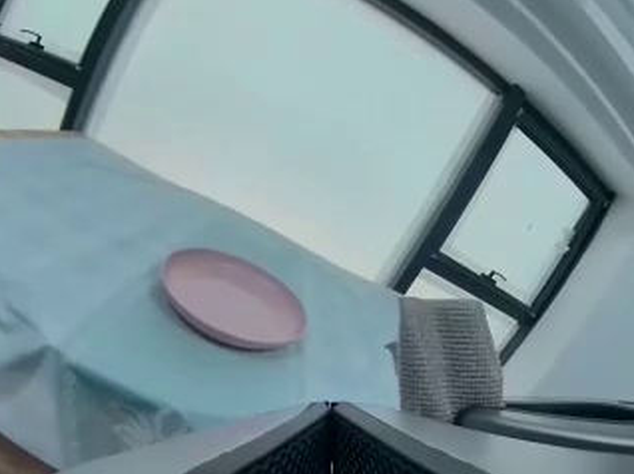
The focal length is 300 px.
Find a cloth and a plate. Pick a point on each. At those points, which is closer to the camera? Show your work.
Cloth: pixel (447, 355), depth ≈ 12.1 cm
Plate: pixel (232, 297), depth ≈ 49.7 cm
Depths: 12.1 < 49.7
Answer: cloth
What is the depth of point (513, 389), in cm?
147.7
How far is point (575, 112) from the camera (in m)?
1.013
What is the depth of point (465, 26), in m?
0.975
